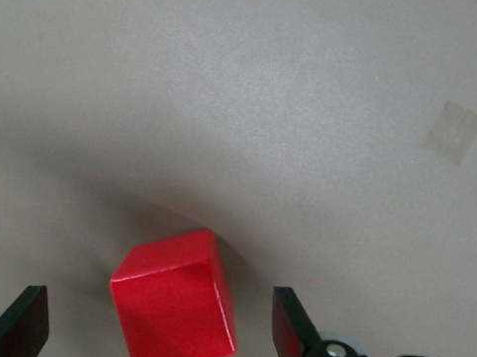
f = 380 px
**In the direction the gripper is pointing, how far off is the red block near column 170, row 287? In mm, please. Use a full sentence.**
In the pointing direction, the distance still to close between the jaws and the red block near column 170, row 287 is 7 mm.

